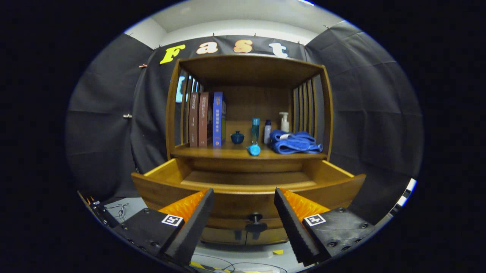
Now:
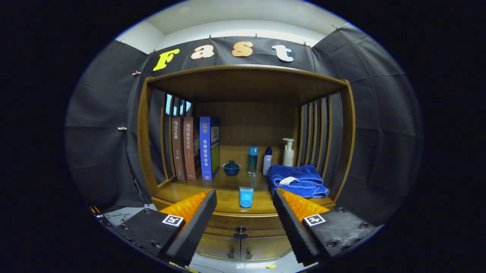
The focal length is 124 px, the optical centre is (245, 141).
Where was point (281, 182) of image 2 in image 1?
[281, 137]
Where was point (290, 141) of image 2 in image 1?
[285, 114]
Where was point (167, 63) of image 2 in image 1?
[173, 57]
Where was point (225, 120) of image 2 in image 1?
[231, 100]
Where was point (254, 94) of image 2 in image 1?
[256, 77]
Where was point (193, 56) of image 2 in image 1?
[198, 51]
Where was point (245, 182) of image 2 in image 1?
hidden
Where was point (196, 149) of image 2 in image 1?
[208, 118]
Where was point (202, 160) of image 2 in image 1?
[214, 126]
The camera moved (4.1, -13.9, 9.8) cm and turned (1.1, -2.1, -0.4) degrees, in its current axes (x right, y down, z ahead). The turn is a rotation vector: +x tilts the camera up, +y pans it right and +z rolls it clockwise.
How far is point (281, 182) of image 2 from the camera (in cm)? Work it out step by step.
Same point in image 1: (281, 137)
Lens distortion: too large to triangulate
Estimated depth: about 31.6 cm
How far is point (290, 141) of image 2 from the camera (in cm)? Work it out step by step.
Same point in image 1: (285, 114)
Lens distortion: too large to triangulate
Estimated depth: about 48.6 cm
